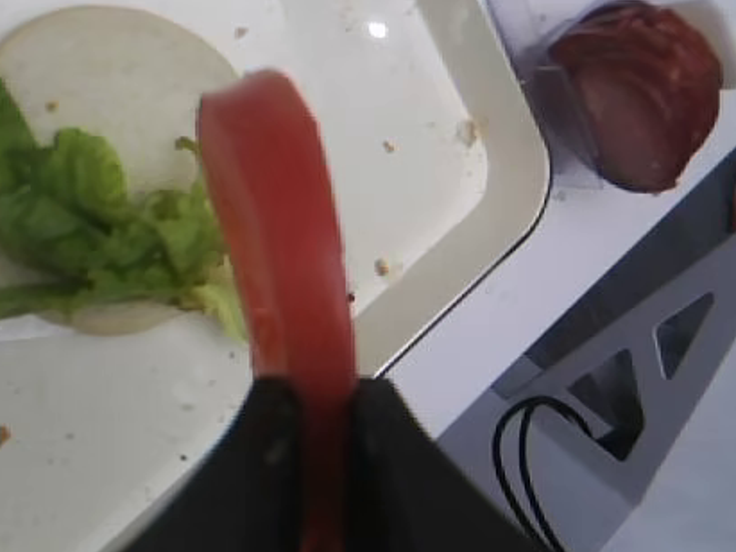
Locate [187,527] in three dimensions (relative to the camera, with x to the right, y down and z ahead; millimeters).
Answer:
(-16, 23, 80)

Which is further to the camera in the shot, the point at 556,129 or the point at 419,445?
the point at 556,129

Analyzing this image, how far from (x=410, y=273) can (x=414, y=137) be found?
5.1cm

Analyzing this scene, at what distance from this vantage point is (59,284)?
0.756 ft

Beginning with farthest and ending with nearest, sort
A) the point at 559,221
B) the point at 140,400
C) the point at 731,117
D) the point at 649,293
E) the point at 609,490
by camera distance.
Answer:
the point at 609,490
the point at 649,293
the point at 731,117
the point at 559,221
the point at 140,400

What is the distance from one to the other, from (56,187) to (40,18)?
0.154 ft

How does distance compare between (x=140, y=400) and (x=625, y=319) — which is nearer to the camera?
(x=140, y=400)

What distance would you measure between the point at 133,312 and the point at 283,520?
18.2 cm

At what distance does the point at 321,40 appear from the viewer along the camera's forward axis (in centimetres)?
29.3

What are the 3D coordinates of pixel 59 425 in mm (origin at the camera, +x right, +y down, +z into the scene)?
(-96, 47, 272)

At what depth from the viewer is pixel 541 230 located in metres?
0.37

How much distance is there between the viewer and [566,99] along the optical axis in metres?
0.32

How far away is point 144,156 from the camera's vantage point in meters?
0.25

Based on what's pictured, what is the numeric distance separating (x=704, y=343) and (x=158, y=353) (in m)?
0.32

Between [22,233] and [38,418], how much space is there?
7.5 centimetres

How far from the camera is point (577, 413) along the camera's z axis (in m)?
0.57

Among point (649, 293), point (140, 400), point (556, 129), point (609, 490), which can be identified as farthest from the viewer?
point (609, 490)

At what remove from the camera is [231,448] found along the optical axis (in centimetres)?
9.6

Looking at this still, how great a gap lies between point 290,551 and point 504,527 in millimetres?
28

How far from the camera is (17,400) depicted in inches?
10.37

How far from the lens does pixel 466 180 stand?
34.0 cm

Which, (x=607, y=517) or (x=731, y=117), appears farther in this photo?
(x=607, y=517)

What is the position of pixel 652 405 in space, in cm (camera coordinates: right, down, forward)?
(16.5, 7.5, 52.8)
